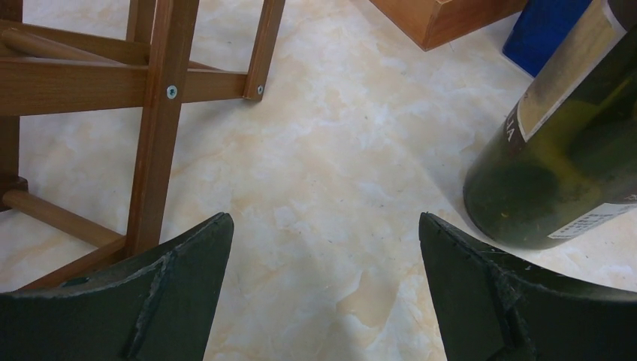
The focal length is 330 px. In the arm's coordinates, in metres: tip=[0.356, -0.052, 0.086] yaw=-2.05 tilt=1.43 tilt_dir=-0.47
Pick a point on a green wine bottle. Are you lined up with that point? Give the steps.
Green wine bottle: at (551, 180)
Where the gripper would land if lowered straight down: (330, 269)
Error right in the image: about 0.107 m
Error up in the image: about 0.017 m
Image right, in the arm's axes = (cos(yaw), sin(yaw)) = (cos(-2.05), sin(-2.05)) = (-0.461, -0.887)
Image up, in the arm's axes = (-sin(yaw), cos(yaw)) = (0.887, -0.461)
Move = error right * image right + error up * image up = 0.107 * (-0.461, -0.887) + 0.017 * (0.887, -0.461) = (-0.034, -0.103) m
Target = tip + move = (0.356, -0.052) + (-0.034, -0.103) = (0.322, -0.155) m
Length of the move = sqrt((-0.034)^2 + (-0.103)^2) = 0.108 m
Lined up (within 0.02 m)? 0.108 >= 0.02, so no
